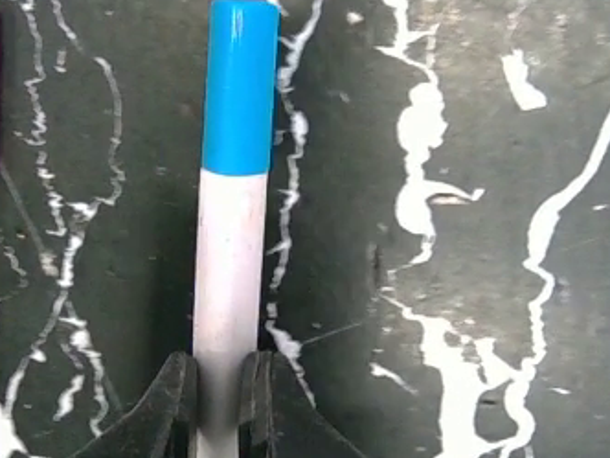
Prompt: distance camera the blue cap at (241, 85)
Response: approx. 5.0in

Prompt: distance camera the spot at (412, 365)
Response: approx. 5.9in

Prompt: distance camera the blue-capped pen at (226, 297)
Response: approx. 5.4in

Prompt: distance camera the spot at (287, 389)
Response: approx. 4.6in

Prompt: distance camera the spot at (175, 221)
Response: approx. 5.7in

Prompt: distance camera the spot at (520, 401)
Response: approx. 6.0in

